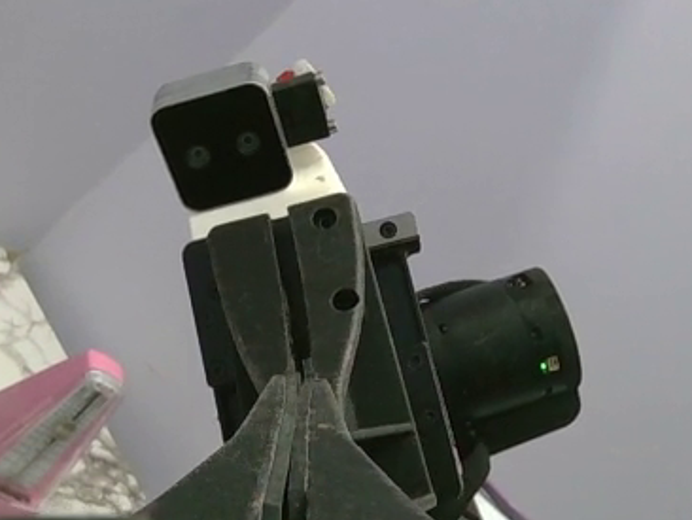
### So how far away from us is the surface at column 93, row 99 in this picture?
about 34.4 inches

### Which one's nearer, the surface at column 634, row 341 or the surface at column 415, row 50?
the surface at column 634, row 341

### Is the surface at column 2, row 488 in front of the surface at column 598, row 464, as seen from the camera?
yes

